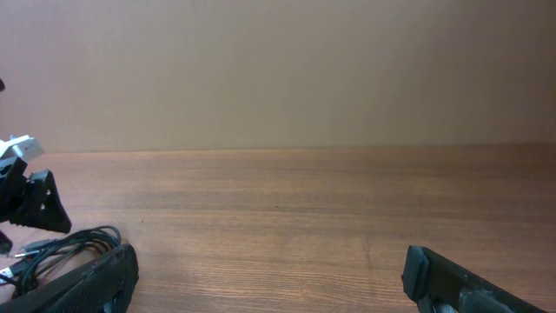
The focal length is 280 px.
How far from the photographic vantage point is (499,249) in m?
0.329

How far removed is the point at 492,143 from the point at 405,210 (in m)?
0.339

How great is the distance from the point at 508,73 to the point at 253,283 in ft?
1.944

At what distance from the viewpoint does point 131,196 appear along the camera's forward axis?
0.491 meters

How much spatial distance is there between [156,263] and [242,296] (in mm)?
125

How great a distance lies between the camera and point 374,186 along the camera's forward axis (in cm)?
47.2

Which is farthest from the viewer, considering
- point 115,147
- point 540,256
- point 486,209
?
point 115,147

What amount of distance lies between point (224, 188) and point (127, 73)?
1.122 ft

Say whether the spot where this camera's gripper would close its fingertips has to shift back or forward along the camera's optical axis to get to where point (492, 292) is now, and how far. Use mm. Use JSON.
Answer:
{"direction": "back", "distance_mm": 32}

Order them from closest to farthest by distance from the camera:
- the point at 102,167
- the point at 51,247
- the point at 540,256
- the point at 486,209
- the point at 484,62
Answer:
the point at 540,256, the point at 51,247, the point at 486,209, the point at 484,62, the point at 102,167

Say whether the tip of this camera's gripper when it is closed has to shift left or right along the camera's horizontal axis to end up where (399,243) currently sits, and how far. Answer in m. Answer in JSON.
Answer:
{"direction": "right", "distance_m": 0.155}

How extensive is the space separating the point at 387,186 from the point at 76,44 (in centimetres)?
67.6

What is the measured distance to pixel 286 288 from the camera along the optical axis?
0.992 ft

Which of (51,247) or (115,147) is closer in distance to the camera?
(51,247)

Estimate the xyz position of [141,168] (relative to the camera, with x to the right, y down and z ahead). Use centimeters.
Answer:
(-28.4, 2.6, 59.5)

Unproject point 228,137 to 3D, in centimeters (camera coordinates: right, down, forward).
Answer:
(-10.6, -4.1, 64.5)

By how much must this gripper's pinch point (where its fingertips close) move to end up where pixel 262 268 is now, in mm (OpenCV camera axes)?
(-14, 97, 235)

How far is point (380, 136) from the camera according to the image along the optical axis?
607 mm

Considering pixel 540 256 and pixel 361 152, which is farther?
pixel 361 152

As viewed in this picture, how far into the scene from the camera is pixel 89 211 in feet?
1.511

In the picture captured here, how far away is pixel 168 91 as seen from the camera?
2.001 ft

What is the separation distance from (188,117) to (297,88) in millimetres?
251

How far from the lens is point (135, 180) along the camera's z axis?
0.548 meters

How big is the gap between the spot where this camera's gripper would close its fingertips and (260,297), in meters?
0.229

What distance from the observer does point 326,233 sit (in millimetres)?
375

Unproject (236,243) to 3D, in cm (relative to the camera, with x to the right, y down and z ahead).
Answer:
(-5.0, 11.6, 36.9)
